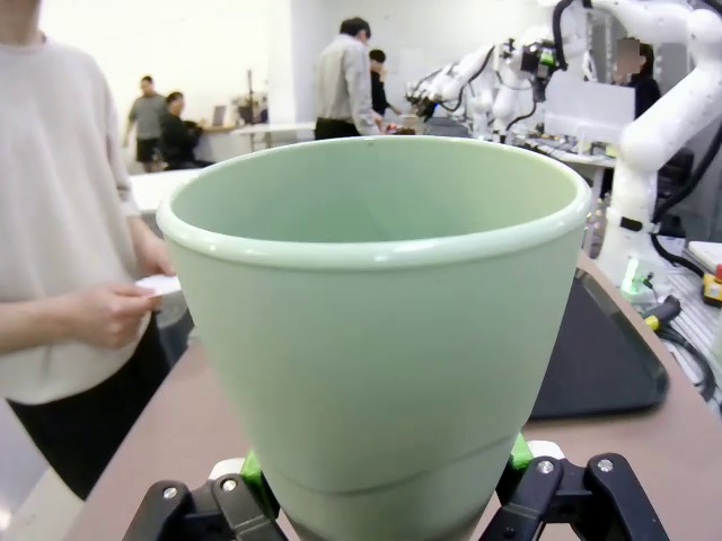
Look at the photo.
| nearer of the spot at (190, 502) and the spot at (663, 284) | the spot at (190, 502) |
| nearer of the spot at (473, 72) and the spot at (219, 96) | the spot at (473, 72) |
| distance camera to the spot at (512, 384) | 6.8 centimetres |
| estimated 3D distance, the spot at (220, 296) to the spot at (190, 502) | 6.5 centimetres |
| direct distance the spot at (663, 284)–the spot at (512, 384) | 101.3 centimetres |
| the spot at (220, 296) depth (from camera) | 5.8 centimetres |
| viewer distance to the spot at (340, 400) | 6.1 centimetres |
